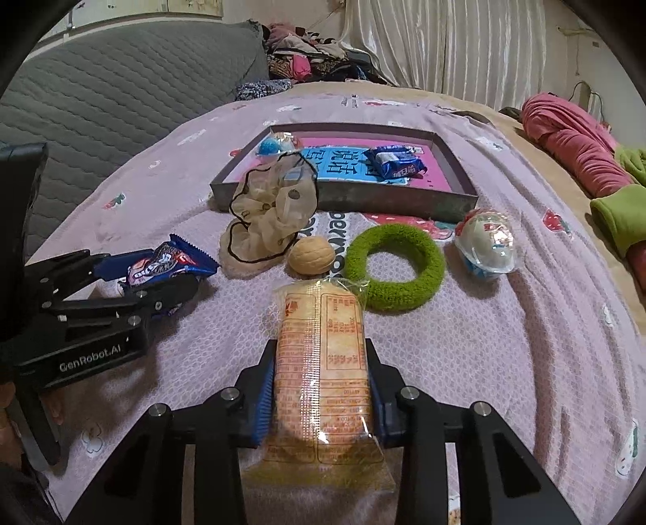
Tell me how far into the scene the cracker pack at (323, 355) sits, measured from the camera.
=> Close to 4 inches.
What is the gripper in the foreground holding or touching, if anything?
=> It has a clear-wrapped pack of crackers between its jaws.
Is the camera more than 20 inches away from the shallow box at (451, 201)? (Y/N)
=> N
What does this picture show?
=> A black gripper is over a bed with a pale pink printed cover, where small items such as wrapped snacks, hair ties, a walnut and a shallow box are laid out.
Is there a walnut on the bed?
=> Yes, there is a walnut on the bed.
